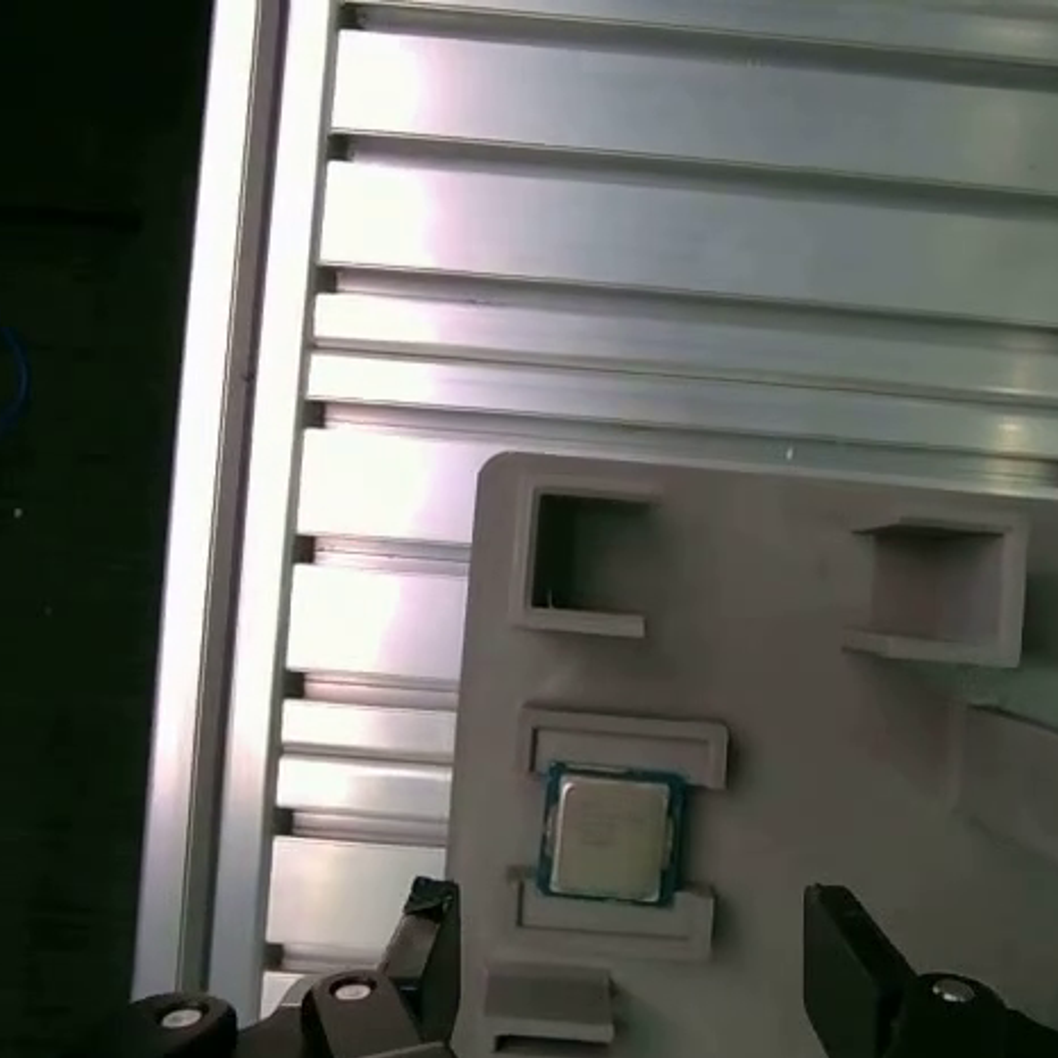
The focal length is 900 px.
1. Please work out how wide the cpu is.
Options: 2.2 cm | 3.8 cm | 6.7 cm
3.8 cm
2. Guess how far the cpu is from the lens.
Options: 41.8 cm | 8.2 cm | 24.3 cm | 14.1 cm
24.3 cm
